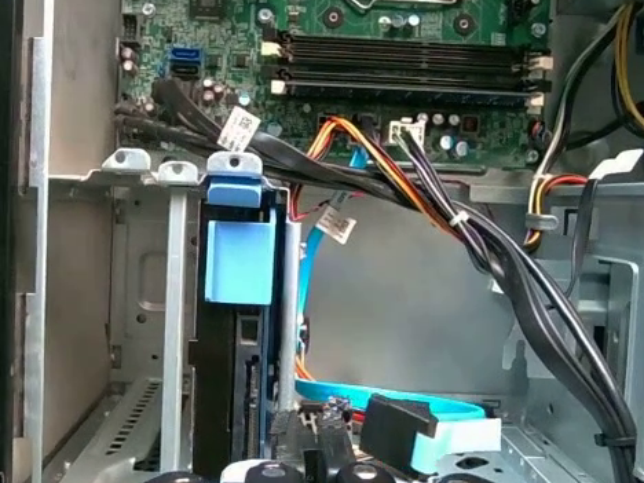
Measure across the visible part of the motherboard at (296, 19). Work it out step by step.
Physical size: about 24.4 cm
Opposite edges: (122, 13), (550, 28)
Apparent size = sqrt((550 - 122)^2 + (28 - 13)^2) = 428 px
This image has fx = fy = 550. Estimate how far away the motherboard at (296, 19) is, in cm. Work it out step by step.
Distance = focal length * physical size / apparent size = 550 * 24.4 / 428 = 31.4 cm
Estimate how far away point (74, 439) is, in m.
0.239
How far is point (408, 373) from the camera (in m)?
0.338
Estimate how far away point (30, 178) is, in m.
0.160
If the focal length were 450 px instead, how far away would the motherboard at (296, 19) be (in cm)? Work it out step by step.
Distance = focal length * physical size / apparent size = 450 * 24.4 / 428 = 25.7 cm
